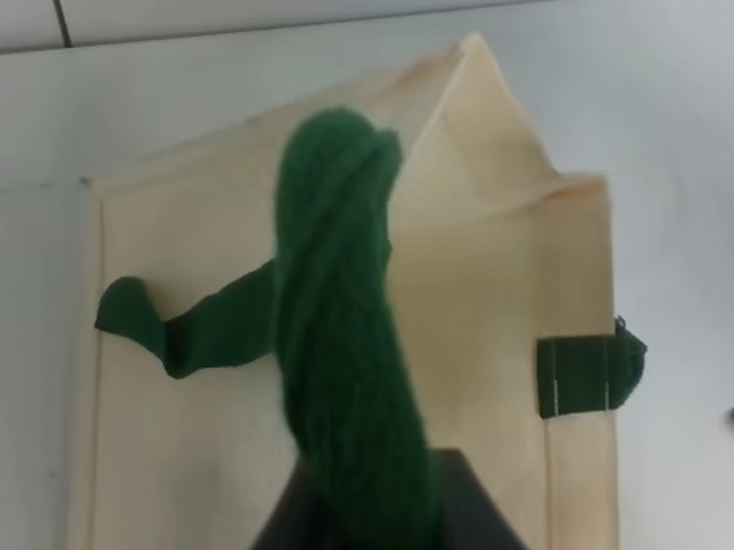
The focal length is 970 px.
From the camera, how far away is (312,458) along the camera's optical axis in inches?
3.90

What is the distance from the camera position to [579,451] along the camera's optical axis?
491mm

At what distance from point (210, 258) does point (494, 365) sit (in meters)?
0.148

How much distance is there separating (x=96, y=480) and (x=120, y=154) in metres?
0.170

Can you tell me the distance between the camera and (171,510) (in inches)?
17.38

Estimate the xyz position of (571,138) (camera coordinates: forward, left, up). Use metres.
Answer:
(0.564, -0.118, 0.079)

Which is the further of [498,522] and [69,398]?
[69,398]

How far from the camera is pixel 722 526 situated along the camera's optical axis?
52.2cm

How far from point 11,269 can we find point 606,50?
359 millimetres

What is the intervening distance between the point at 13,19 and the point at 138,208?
4.48 inches

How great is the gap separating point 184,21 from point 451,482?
1.503ft

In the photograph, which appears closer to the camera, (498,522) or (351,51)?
(498,522)

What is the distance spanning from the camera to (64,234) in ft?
1.637

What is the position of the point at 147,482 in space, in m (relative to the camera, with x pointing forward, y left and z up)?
(0.450, 0.102, -0.096)

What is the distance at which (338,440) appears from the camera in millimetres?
98

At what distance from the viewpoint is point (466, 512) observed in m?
0.102

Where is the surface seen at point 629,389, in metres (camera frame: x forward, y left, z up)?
(0.513, -0.138, -0.060)

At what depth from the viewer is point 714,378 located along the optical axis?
1.779 feet

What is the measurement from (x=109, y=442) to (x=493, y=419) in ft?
0.609

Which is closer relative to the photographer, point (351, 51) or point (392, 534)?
point (392, 534)

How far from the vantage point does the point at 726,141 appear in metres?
0.581
